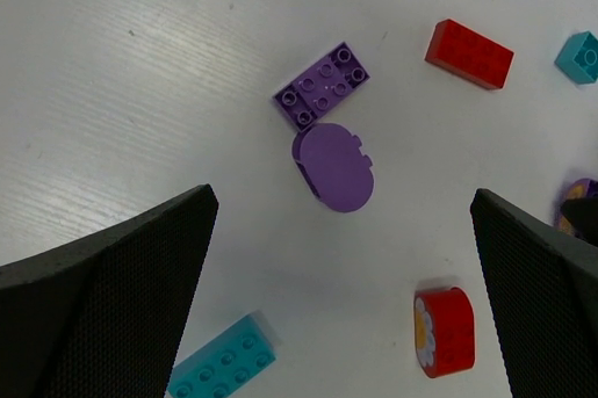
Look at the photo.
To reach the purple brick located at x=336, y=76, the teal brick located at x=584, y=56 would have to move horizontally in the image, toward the left.
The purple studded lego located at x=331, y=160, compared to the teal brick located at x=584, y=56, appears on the left side in the image.
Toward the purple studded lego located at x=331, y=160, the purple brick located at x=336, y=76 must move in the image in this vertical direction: down.
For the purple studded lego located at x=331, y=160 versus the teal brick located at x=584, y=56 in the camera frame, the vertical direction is down.
